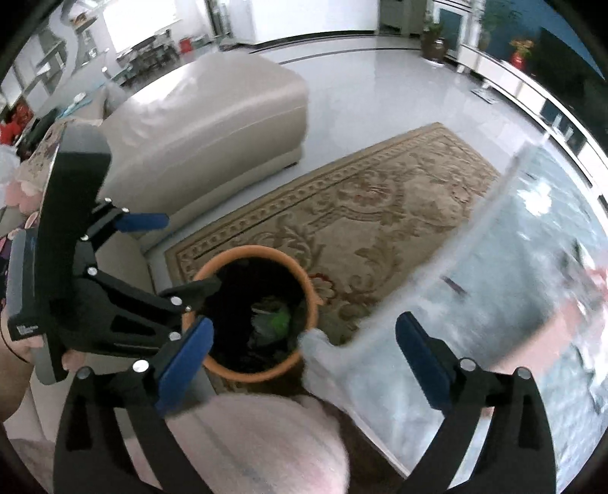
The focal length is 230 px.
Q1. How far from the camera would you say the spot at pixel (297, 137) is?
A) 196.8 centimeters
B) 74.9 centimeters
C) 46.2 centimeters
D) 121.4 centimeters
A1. B)

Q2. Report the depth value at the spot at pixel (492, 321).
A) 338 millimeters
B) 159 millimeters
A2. B)

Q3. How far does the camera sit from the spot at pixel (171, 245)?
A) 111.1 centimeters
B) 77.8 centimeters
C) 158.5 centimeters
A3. B)

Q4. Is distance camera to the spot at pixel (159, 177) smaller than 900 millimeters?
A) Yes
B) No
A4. A)

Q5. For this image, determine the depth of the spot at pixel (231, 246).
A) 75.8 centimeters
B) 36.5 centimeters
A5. A)

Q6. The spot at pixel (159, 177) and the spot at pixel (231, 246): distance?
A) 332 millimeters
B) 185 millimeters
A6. A)

